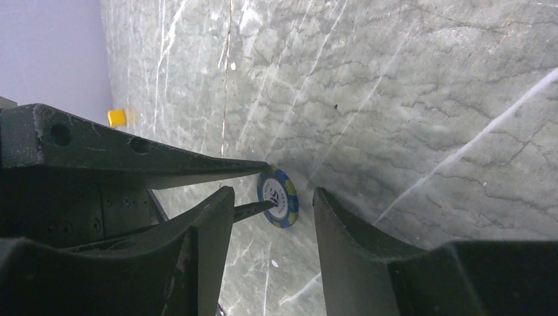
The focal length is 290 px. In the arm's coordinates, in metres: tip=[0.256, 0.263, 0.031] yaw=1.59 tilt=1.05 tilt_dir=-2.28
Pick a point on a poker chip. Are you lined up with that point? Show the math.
Poker chip: at (276, 187)
Spot straight below the gripper: (305, 183)
Offset right in the picture ≈ -0.026 m
Offset up in the picture ≈ -0.009 m
Picture right, in the arm's axes = (cos(yaw), sin(yaw)) = (cos(1.59), sin(1.59)) = (-0.019, 1.000)
Picture up, in the arm's axes = (-sin(yaw), cos(yaw)) = (-1.000, -0.019)
Move = offset right * picture right + offset up * picture up = -0.026 * (-0.019, 1.000) + (-0.009) * (-1.000, -0.019) = (0.009, -0.026) m
Target = tip + move = (0.256, 0.263) + (0.009, -0.026) = (0.265, 0.237) m
Distance to move = sqrt(0.009^2 + (-0.026)^2) = 0.028 m
Lined up (within 0.02 m)? 0.028 >= 0.02, so no
